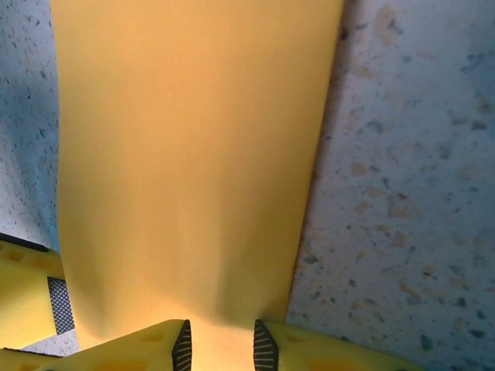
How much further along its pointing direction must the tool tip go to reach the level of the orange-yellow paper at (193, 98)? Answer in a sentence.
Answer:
Along where the gripper points, the separation between its tips and the orange-yellow paper at (193, 98) is 0.018 m.
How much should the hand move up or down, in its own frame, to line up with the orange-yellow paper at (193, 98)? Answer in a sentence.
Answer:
For the arm to point straight at the orange-yellow paper at (193, 98), its up/down shift in the gripper frame is 0.060 m up.
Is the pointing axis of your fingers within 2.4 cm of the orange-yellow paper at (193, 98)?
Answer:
nope
